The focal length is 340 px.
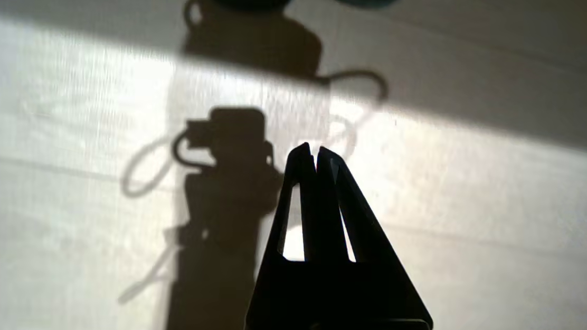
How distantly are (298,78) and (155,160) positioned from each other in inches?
5.93

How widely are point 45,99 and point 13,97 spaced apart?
25 millimetres

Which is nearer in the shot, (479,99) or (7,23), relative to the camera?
(7,23)

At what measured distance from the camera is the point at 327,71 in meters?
0.308

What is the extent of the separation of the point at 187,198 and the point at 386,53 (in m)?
0.229

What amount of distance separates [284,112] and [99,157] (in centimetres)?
17.2

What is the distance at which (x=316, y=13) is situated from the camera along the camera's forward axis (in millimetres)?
292

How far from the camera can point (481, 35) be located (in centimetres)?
31.6

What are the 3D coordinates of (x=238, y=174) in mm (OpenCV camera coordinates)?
(-53, 9, 324)

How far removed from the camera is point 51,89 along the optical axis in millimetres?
282

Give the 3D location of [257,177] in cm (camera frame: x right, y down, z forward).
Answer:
(-3.6, 1.2, 32.7)

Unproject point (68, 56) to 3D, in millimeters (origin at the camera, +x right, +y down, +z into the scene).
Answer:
(-186, -90, 277)

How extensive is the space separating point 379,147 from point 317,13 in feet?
0.447

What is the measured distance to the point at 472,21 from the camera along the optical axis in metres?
0.311

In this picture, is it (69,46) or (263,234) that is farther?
(263,234)

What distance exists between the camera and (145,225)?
327 mm

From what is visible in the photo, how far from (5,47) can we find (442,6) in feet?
1.213

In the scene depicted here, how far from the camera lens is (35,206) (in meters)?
0.308

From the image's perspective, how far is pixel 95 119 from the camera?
293mm

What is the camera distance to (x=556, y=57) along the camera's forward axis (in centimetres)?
33.1
